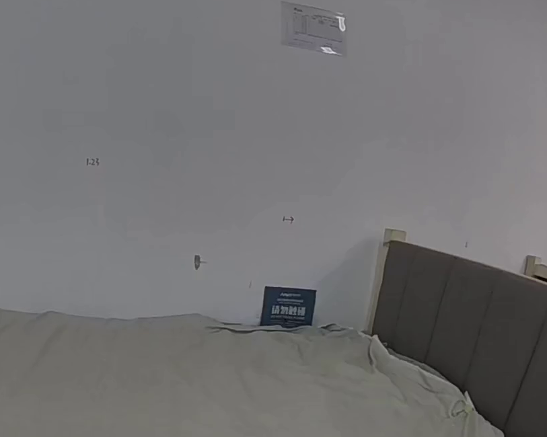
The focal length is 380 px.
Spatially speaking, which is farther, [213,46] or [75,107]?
[213,46]

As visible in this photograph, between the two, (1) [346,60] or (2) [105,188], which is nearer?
(2) [105,188]

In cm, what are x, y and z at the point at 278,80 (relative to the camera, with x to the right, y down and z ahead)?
(3.3, -42.9, 117.2)

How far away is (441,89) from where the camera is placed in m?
1.33

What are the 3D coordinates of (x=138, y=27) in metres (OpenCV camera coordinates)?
(-0.368, -0.606, 1.052)

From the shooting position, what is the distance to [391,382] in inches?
30.85

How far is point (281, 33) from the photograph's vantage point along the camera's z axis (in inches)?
46.03

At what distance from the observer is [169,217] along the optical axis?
110.7 centimetres

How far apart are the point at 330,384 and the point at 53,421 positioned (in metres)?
0.55

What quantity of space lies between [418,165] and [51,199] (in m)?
1.22

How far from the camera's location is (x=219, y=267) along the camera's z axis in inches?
45.43

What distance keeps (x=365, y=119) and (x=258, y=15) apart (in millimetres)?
471

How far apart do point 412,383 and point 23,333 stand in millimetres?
939

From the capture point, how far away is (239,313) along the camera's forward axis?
117.8 centimetres

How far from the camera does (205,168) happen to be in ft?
3.70

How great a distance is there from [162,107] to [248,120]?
0.26 meters

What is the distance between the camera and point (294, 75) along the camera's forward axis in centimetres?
118.6

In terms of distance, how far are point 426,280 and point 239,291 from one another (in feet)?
1.82

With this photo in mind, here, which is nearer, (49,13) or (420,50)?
(49,13)

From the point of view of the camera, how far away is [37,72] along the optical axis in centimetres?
97.6

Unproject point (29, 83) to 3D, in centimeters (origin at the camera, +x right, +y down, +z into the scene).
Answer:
(-70.8, -45.4, 97.1)
